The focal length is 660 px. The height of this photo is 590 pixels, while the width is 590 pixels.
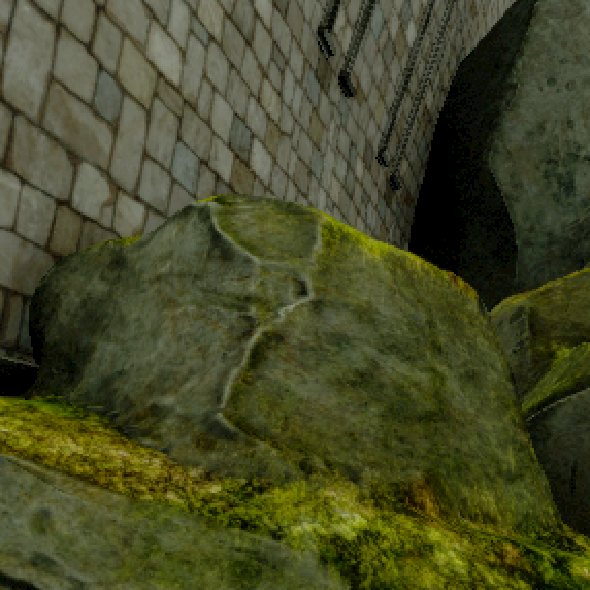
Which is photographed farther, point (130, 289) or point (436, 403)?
point (130, 289)

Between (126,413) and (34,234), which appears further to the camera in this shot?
(34,234)

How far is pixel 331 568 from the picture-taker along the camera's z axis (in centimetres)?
158

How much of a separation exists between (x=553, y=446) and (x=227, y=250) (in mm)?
1965

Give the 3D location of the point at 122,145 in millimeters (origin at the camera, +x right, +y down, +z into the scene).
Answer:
(-1339, -1101, 5175)

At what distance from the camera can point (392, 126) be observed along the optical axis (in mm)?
12048

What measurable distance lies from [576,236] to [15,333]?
1036 cm

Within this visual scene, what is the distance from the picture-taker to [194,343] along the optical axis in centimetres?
254

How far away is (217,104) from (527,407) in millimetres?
4191

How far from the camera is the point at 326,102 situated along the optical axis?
9.30 m

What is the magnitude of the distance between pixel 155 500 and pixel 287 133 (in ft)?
22.6

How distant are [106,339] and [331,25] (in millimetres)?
6825

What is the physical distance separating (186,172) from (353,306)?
154 inches

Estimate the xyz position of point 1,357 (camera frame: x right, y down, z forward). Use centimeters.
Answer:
(-174, 38, 372)

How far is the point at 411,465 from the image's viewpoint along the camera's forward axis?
7.30 ft

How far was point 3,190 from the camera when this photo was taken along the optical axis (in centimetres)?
406

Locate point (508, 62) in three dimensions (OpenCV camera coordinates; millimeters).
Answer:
(3515, -3773, 12548)

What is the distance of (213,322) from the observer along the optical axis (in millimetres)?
2522

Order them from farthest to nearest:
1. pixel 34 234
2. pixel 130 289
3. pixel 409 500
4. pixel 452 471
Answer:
pixel 34 234, pixel 130 289, pixel 452 471, pixel 409 500

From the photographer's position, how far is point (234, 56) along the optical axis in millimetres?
6803

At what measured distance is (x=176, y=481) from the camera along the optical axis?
1.86m

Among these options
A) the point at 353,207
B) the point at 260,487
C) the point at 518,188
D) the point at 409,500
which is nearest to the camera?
the point at 260,487
